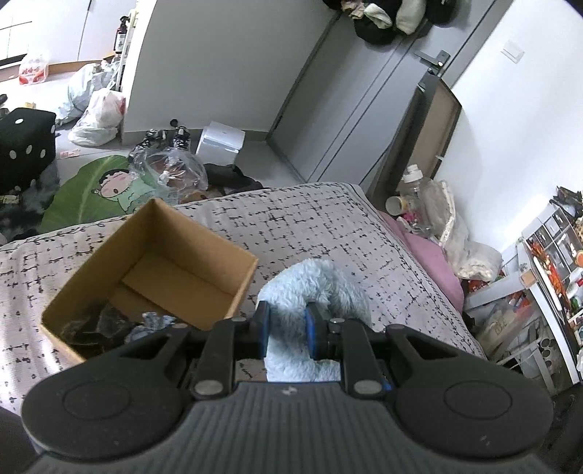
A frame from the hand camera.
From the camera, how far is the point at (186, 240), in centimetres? 31.2 cm
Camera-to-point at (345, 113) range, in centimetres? 122.4 cm
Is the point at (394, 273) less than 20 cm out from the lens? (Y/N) N
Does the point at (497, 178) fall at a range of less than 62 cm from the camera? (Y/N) N
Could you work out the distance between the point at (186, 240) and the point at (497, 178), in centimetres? 105.8 cm
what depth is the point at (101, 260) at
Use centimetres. 23.1 cm
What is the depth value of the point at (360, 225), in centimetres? 59.6 cm
